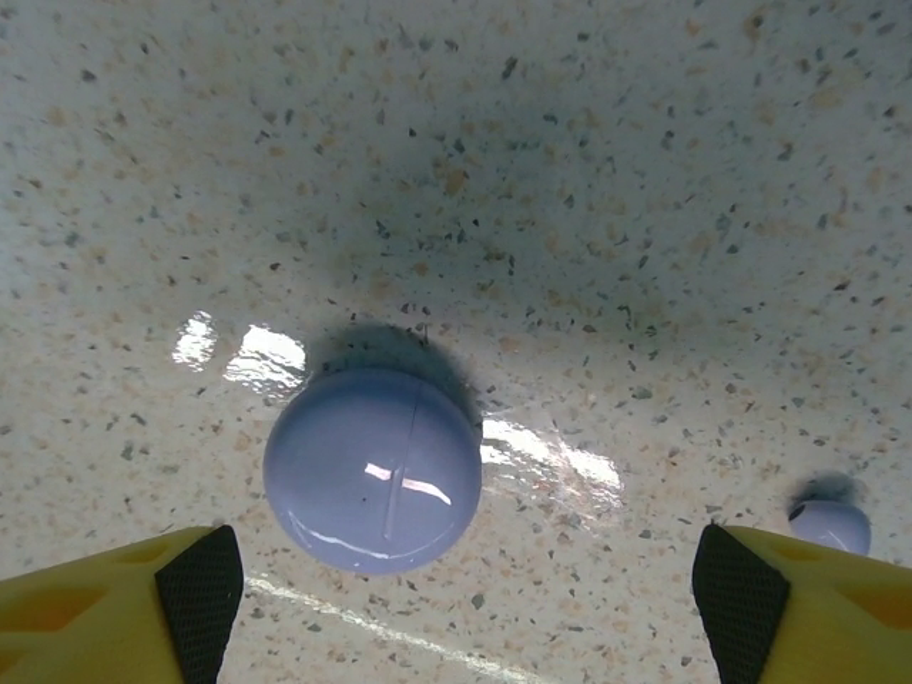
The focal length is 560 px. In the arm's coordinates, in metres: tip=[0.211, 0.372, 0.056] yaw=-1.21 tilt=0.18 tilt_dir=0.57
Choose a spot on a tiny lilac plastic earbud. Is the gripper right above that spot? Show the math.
Tiny lilac plastic earbud: at (831, 527)
Spot straight below the gripper: (470, 464)
Gap right in the image ≈ 0.085 m
Gap up in the image ≈ -0.019 m
Image right, in the arm's axes = (cos(yaw), sin(yaw)) = (cos(-1.21), sin(-1.21)) = (0.353, -0.936)
Image up, in the arm's axes = (-sin(yaw), cos(yaw)) = (0.936, 0.353)
Move = gap right * image right + gap up * image up = 0.085 * (0.353, -0.936) + (-0.019) * (0.936, 0.353) = (0.012, -0.086) m
Target = tip + move = (0.211, 0.372) + (0.012, -0.086) = (0.223, 0.286) m
Length of the move = sqrt(0.012^2 + (-0.086)^2) = 0.087 m
Lined up (within 0.02 m)? 0.087 >= 0.02, so no
